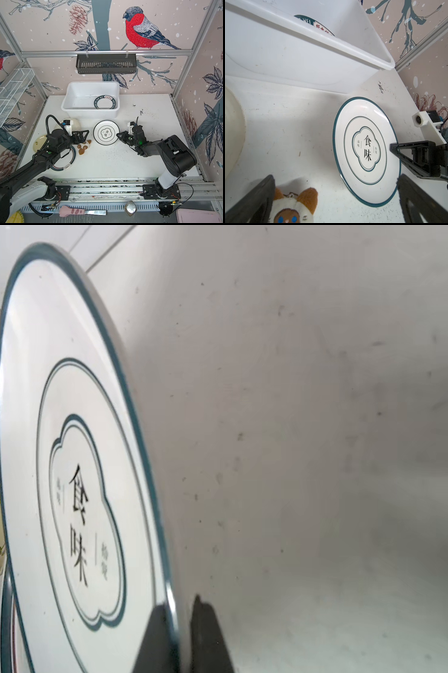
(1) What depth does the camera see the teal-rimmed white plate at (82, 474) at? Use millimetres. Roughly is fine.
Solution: 142
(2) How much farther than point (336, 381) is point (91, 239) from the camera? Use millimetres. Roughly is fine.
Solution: 114
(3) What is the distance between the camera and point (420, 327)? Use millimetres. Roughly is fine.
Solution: 111
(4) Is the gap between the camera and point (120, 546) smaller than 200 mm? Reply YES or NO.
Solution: YES
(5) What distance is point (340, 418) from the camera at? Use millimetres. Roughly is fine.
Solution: 132
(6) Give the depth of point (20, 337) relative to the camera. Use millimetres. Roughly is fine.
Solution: 160
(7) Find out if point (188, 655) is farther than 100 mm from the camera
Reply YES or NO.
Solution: NO
